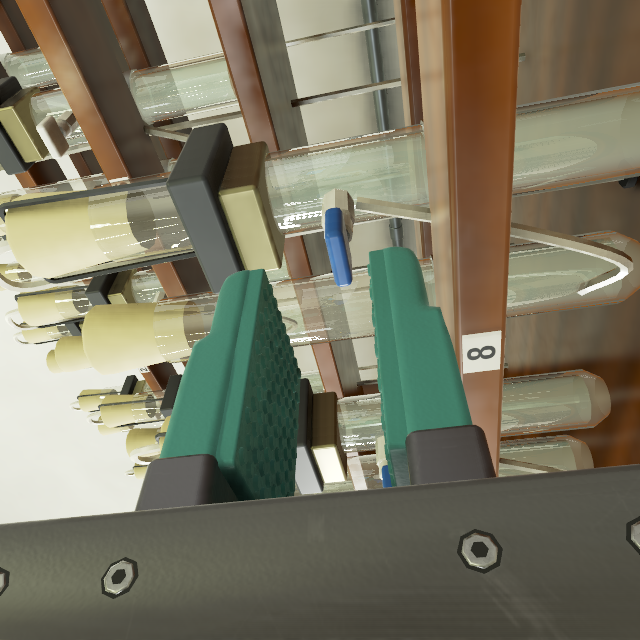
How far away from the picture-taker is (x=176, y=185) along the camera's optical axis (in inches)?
6.92

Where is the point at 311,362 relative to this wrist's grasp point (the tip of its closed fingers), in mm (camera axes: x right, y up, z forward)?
(-26, -115, 1285)

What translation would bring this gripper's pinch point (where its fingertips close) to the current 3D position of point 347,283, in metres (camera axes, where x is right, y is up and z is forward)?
(0.006, 0.012, 0.042)

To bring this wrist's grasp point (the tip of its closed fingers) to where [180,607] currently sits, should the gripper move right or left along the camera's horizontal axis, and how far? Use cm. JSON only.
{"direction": "left", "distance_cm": 1.9}

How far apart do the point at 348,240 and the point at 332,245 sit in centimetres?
1.8

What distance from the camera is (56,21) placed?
0.260 metres

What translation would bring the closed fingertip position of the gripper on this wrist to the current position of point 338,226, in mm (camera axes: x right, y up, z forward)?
(3, 29, 32)

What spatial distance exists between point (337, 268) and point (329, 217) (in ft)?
0.054

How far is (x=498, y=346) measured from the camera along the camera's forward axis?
167 mm

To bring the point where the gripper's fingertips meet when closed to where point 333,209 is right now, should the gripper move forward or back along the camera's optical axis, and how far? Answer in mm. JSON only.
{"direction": "forward", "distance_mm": 40}

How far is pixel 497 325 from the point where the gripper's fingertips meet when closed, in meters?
0.060

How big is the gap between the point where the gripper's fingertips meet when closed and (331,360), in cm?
29.0

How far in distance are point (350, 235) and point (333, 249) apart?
0.67 inches

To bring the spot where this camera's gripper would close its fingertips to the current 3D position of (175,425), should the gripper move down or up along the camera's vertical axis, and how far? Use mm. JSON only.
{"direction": "down", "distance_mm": 18}

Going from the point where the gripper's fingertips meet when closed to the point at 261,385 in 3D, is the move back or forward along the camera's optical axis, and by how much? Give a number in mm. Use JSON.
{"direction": "back", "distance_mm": 27}

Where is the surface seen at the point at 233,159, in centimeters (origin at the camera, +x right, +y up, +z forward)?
(-3.3, 6.1, 19.8)

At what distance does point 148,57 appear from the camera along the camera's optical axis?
366mm

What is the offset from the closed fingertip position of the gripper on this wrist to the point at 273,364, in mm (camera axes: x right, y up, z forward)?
(-13, -10, -18)

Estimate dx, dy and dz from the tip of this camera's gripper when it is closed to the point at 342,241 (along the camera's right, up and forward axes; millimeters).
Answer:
(4, 24, 31)

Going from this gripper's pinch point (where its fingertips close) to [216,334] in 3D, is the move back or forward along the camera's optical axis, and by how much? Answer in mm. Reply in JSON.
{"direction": "back", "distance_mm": 26}
